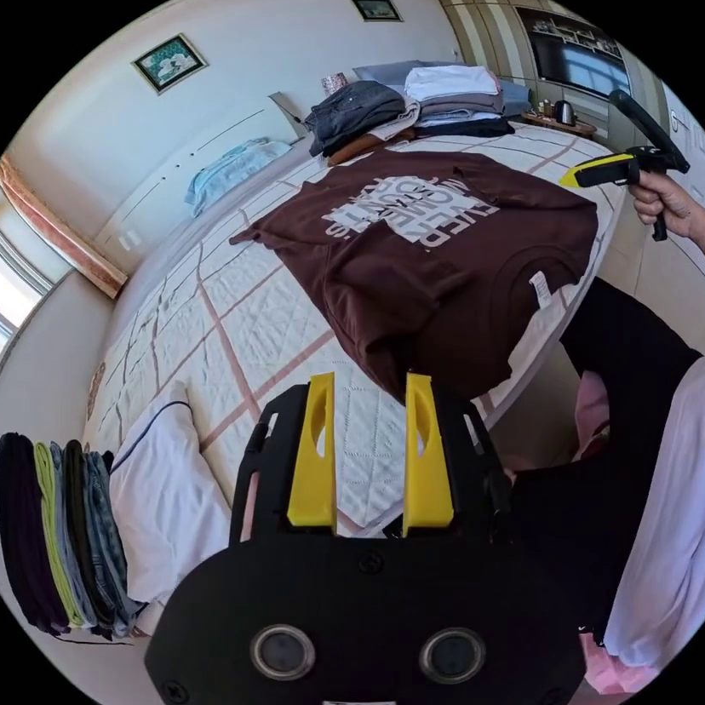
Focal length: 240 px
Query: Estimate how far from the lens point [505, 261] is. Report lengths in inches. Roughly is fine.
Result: Looking through the camera, point [505, 261] is about 9 inches away.
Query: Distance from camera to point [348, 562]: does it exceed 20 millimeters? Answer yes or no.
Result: yes
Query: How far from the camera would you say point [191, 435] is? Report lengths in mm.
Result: The range from the camera to point [191, 435] is 225 millimeters.
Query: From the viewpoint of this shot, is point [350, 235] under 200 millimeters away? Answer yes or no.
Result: no
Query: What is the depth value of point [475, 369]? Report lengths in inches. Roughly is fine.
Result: The z-distance from the camera to point [475, 369] is 8 inches.
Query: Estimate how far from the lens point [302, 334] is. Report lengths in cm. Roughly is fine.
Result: Seen from the camera, point [302, 334] lies at a depth of 26 centimeters.
